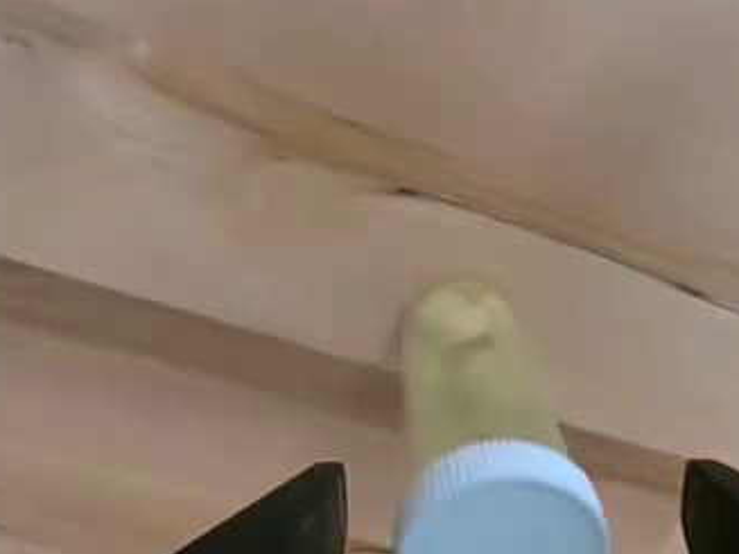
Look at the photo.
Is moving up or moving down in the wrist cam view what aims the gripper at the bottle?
up

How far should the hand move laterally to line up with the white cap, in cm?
left 0.5

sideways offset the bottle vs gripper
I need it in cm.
left 0.8

